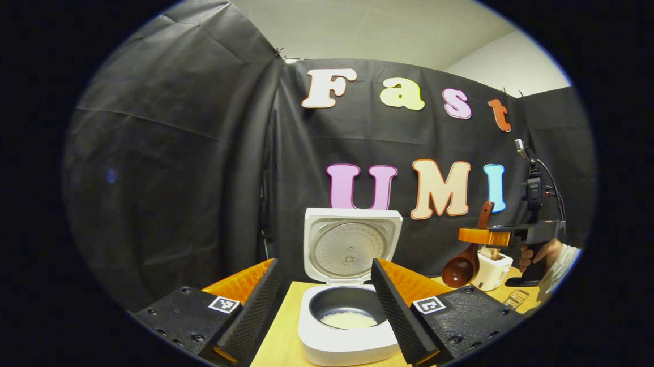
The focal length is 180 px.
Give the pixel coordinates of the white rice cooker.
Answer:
(338, 345)

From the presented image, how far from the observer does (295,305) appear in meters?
0.514

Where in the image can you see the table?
(283, 354)

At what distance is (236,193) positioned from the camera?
2.111ft

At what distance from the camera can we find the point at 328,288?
0.415 metres

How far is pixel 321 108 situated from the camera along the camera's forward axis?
34.42 inches

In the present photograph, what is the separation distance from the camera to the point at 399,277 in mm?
108

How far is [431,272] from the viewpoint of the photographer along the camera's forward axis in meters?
0.699

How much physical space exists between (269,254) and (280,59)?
128.9 centimetres

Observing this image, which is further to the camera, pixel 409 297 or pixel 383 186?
pixel 383 186

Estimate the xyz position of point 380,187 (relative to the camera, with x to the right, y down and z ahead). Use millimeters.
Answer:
(242, 21, 788)

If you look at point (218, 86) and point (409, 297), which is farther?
point (218, 86)

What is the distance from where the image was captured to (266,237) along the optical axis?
811 mm

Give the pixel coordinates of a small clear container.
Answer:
(515,298)

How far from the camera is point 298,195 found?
2.734 feet

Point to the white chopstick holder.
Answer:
(492, 272)

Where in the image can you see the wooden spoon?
(462,266)

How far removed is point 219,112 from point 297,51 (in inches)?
35.37

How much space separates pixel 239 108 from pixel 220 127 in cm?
15.1

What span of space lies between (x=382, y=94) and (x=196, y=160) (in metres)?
0.906

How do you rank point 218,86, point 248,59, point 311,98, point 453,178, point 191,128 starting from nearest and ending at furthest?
point 191,128 < point 218,86 < point 248,59 < point 453,178 < point 311,98

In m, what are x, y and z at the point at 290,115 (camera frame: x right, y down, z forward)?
(-0.190, -0.397, 0.859)
